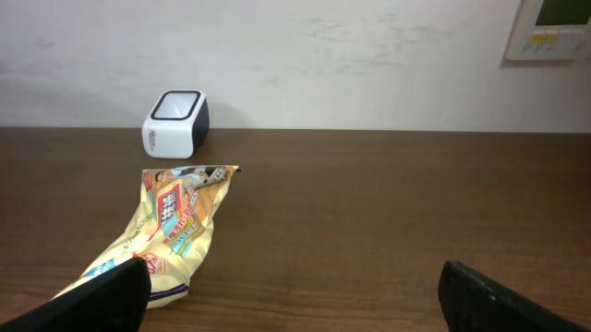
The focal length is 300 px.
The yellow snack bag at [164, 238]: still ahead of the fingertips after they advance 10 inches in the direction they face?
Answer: No.
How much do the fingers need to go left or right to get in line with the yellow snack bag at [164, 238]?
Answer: Left: 134 millimetres.
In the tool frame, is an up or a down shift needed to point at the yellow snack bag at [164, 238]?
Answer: Down.
